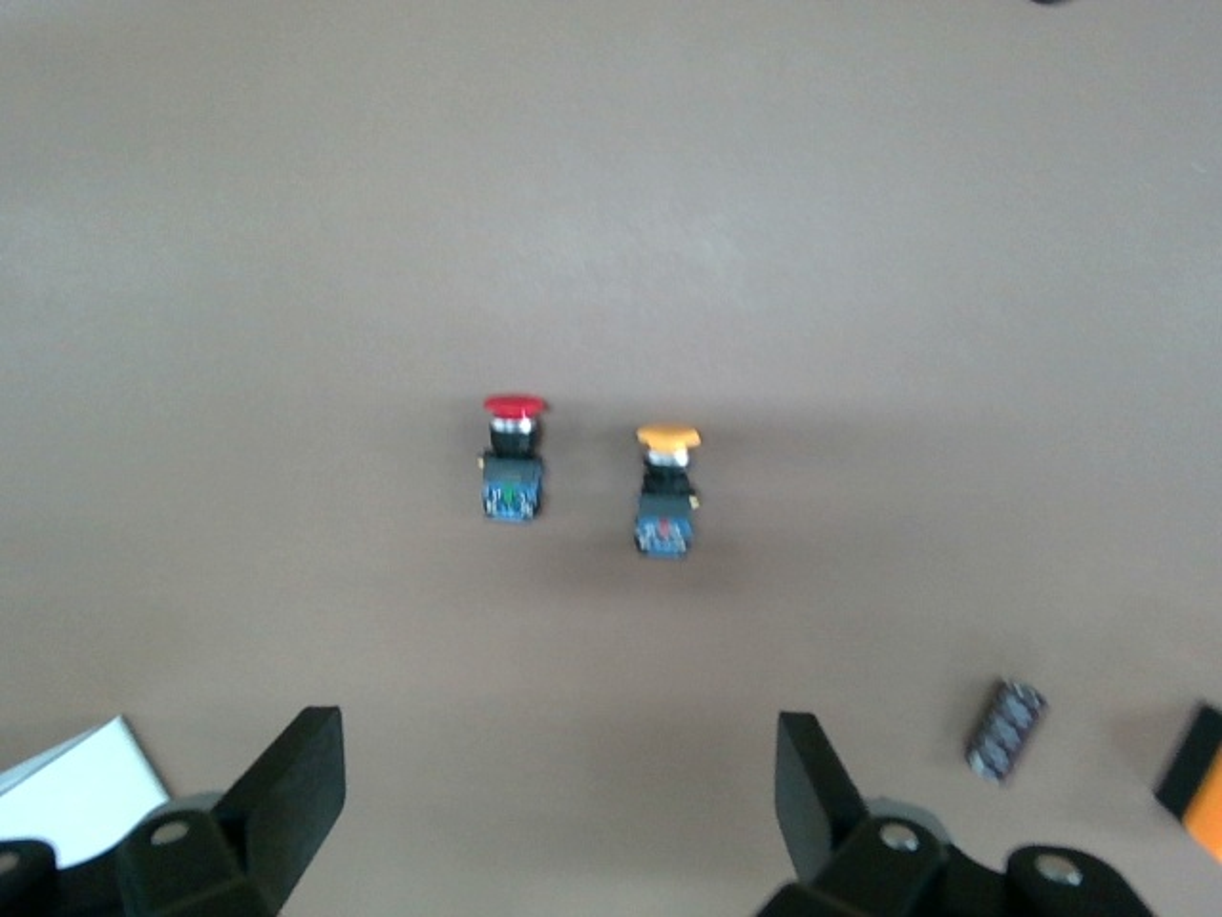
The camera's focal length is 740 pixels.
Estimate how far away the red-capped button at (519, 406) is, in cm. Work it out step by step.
True size ~ 3.8 cm
Opposite edges: (484, 406), (545, 406)
Apparent size = 545 - 484 = 61 px
Distance = focal length * true size / apparent size = 740 * 3.8 / 61 = 46.1 cm
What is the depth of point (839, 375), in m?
0.470
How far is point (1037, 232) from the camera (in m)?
0.446
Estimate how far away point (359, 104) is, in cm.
46.2
